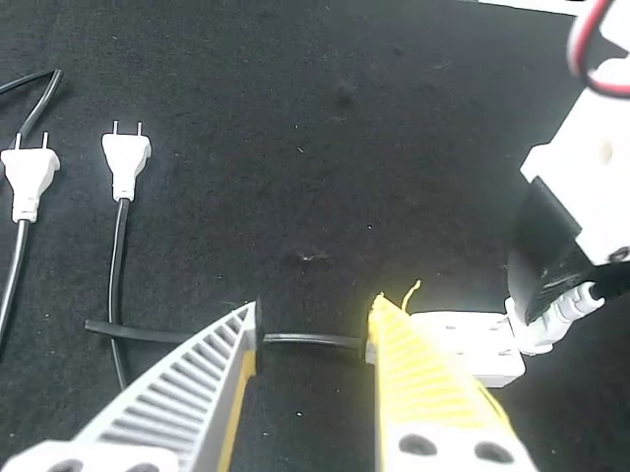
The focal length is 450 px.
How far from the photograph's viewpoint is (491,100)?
33.7 cm

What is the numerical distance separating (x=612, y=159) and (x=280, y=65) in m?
0.248

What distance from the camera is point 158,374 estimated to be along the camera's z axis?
0.094 metres

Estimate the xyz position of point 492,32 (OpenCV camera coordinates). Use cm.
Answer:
(16.5, -17.4, 39.5)

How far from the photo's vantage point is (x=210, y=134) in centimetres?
27.1

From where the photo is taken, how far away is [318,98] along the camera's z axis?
1.006 ft

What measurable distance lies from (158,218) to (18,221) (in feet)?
0.207

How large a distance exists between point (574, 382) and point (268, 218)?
0.173 meters

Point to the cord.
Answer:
(138, 331)

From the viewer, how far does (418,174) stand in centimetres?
28.1

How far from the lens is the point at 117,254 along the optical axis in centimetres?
21.5

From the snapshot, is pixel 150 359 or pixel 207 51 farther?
pixel 207 51

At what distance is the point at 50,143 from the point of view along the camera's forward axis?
0.246 meters

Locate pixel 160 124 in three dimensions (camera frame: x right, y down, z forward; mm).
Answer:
(-86, -64, 269)

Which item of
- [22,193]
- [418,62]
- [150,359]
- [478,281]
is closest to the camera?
[150,359]

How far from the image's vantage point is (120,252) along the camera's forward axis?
0.706 ft

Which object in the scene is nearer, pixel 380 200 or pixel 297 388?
pixel 297 388

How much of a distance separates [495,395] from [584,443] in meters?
0.044
